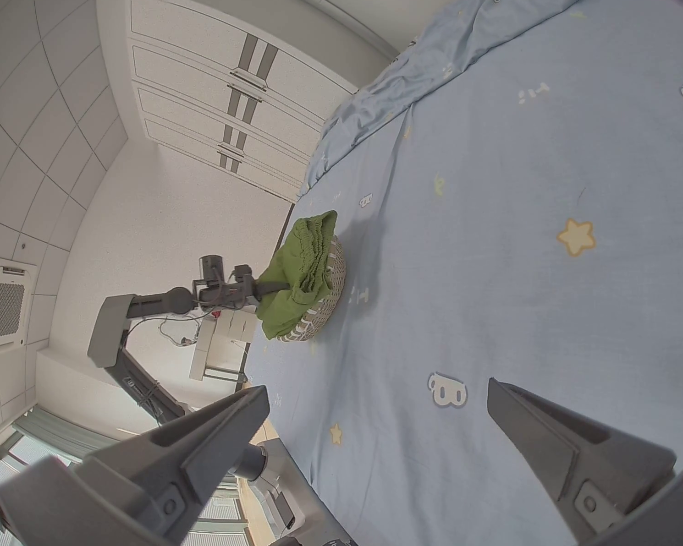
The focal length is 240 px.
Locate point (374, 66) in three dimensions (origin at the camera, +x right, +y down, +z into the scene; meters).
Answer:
(0.162, -1.226, 1.125)

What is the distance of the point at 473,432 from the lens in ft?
0.580

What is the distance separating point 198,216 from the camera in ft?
8.376

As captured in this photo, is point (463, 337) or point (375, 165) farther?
point (375, 165)

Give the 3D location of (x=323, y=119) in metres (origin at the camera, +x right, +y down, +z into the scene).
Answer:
(-0.133, -0.952, 1.333)

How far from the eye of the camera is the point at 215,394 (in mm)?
3048

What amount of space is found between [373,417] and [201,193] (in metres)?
3.012

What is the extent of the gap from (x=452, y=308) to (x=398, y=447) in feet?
0.600

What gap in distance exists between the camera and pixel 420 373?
25.8 cm

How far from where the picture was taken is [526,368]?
15.9 cm

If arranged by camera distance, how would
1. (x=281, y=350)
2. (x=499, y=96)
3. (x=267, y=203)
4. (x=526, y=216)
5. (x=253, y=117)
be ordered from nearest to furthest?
(x=526, y=216) < (x=499, y=96) < (x=281, y=350) < (x=253, y=117) < (x=267, y=203)

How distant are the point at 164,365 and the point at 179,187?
2329mm

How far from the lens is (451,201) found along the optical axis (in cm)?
30.6

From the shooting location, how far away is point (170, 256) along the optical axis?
2.534 m

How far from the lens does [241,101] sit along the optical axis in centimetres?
129.4

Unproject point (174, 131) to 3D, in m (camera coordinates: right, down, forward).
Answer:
(-1.494, -1.214, 1.677)

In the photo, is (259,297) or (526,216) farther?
(259,297)

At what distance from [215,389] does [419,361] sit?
3.729 meters

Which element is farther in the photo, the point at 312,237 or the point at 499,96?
the point at 312,237

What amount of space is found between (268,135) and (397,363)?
71.45 inches

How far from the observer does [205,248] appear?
8.688ft

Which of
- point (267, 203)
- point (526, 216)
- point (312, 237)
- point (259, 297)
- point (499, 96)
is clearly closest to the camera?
point (526, 216)

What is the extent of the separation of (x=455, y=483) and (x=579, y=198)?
0.997ft
